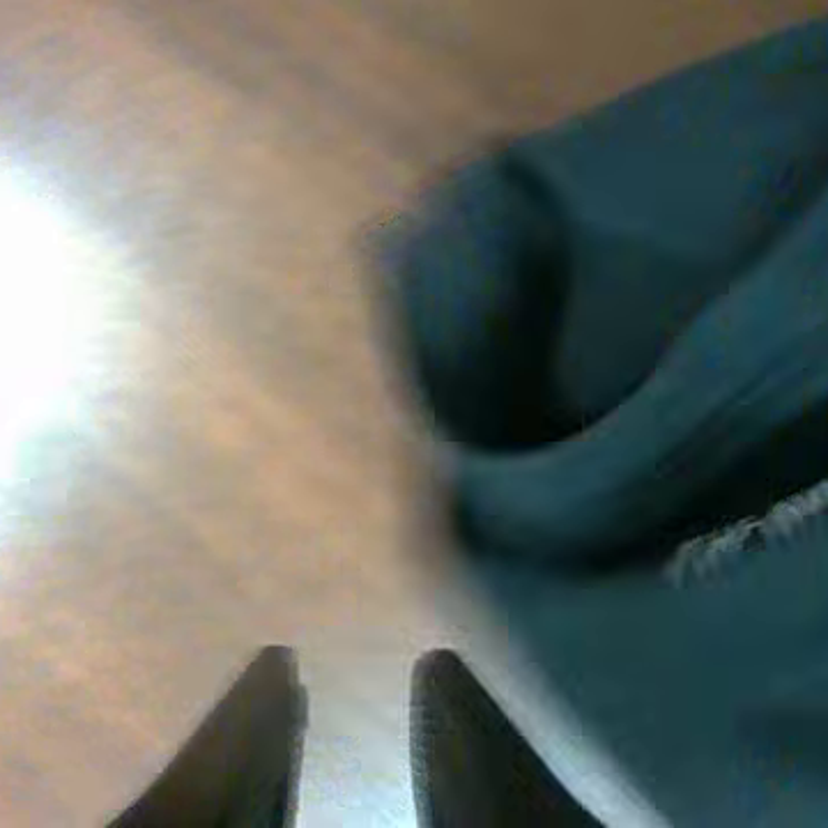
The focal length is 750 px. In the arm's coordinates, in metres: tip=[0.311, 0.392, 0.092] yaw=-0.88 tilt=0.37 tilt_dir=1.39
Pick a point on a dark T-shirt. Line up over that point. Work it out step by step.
Dark T-shirt: at (730, 346)
Where the gripper would land: (450, 494)
Gap right in the picture ≈ 0.061 m
Gap up in the picture ≈ 0.039 m
Picture right, in the arm's axes = (cos(yaw), sin(yaw)) = (cos(-0.88), sin(-0.88)) = (0.637, -0.771)
Picture up, in the arm's axes = (-sin(yaw), cos(yaw)) = (0.771, 0.637)
Move = gap right × picture right + gap up × picture up = 0.061 × (0.637, -0.771) + 0.039 × (0.771, 0.637) = (0.069, -0.022) m
Target = tip + move = (0.311, 0.392) + (0.069, -0.022) = (0.380, 0.370) m
Length of the move = √(0.069² + (-0.022)²) = 0.072 m
Already lined up (within 0.02 m)? 0.072 ≥ 0.02, so no
